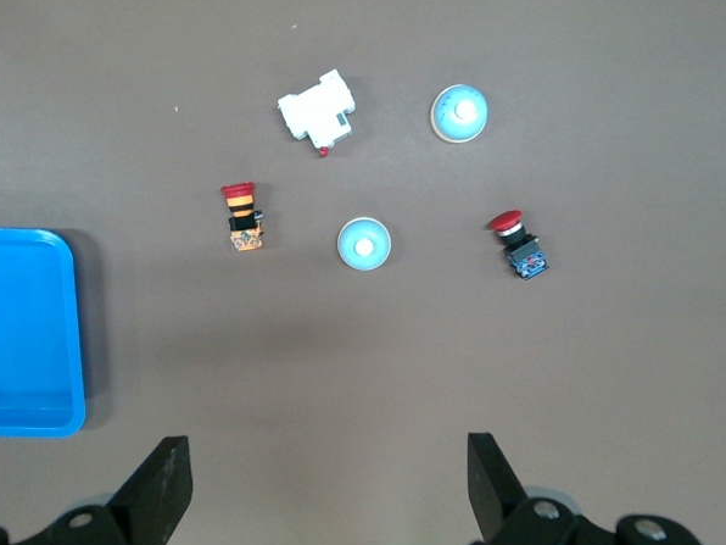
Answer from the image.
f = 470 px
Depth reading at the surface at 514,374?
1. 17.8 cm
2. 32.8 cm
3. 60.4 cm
3
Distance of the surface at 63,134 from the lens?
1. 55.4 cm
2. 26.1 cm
1
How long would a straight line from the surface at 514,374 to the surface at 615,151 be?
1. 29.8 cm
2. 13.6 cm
1
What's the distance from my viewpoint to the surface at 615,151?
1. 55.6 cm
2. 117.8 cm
1
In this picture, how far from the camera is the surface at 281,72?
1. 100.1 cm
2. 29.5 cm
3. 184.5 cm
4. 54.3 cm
4
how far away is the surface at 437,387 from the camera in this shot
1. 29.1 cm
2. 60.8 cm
2
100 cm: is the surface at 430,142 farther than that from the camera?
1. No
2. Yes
1
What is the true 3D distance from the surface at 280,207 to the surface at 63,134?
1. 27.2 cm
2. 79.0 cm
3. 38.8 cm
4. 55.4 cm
1
